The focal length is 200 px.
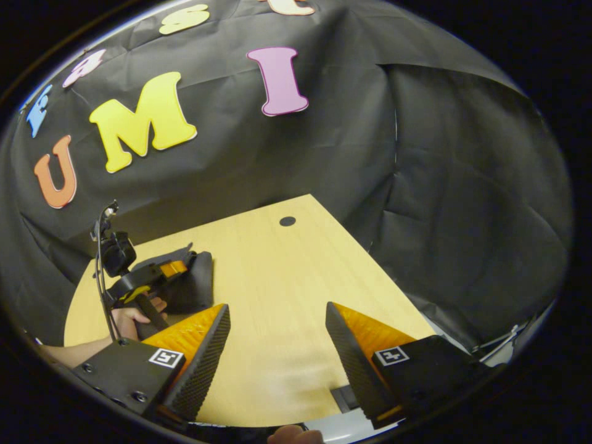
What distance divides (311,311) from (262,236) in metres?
0.332

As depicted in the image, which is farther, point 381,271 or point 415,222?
point 415,222

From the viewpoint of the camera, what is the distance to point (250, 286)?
1.482ft

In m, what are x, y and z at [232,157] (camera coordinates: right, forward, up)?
(-0.225, 0.662, 0.268)

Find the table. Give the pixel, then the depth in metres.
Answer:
(275, 309), 0.382 metres

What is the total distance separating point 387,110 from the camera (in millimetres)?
707

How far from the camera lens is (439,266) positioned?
0.798 m

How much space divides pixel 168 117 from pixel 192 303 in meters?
0.688

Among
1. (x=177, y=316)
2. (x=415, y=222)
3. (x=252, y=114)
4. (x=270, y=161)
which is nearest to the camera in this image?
(x=177, y=316)

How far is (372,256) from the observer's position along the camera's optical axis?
1.129 metres

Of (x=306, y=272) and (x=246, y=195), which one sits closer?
(x=306, y=272)

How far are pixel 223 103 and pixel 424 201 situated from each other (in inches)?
36.33

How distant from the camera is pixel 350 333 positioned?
0.325 ft

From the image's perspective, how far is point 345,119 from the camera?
2.299 feet

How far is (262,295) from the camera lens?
42.1cm

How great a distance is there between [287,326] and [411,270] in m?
0.909

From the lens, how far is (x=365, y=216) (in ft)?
3.216

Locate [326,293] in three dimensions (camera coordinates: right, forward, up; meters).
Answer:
(0.069, 0.403, -0.176)
